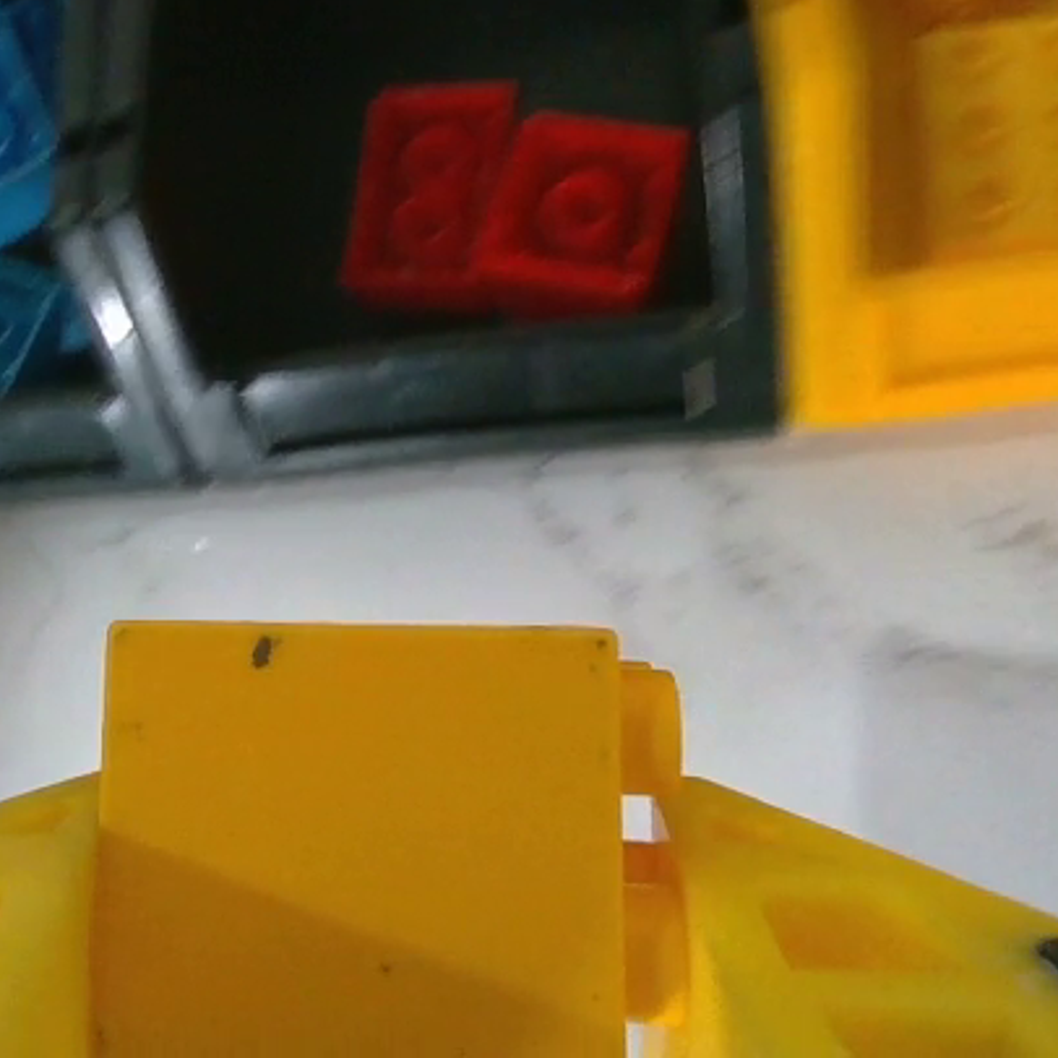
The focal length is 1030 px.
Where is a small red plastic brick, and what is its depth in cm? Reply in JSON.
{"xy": [431, 152], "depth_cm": 23.5}
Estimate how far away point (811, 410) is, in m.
0.185
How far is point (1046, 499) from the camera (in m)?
0.199
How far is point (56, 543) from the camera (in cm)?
26.6
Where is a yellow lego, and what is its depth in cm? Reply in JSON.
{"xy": [1022, 105], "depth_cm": 19.6}
